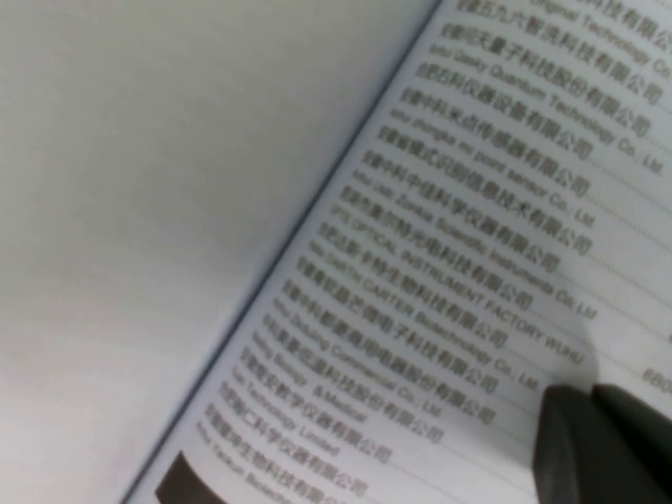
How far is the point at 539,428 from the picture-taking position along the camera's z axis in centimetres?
11.8

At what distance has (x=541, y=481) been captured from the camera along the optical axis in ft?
0.374

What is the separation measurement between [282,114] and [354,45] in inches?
0.82

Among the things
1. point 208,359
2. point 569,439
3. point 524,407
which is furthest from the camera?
point 208,359

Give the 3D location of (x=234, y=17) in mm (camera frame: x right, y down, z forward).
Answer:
(-21, -52, 133)

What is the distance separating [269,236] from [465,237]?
43 millimetres

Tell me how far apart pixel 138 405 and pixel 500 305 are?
0.273 ft

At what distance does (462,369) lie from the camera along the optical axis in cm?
12.3

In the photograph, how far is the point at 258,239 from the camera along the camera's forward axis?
0.141 metres

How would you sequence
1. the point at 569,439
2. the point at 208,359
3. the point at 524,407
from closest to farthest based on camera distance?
1. the point at 569,439
2. the point at 524,407
3. the point at 208,359

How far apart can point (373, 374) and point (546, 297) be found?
0.036 m

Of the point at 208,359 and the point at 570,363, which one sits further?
the point at 208,359

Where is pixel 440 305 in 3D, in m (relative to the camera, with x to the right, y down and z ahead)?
(0.021, 0.008, 0.125)

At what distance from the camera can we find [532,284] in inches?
4.84

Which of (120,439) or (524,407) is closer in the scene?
(524,407)

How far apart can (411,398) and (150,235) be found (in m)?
0.066

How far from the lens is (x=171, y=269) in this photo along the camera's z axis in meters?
0.141

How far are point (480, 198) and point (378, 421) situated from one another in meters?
0.048

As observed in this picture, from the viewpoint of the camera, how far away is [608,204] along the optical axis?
122mm

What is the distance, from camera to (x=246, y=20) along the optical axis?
0.437 ft

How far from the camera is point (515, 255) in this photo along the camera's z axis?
12.4 cm

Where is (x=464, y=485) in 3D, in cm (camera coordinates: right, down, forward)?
(2.5, 4.2, 12.2)
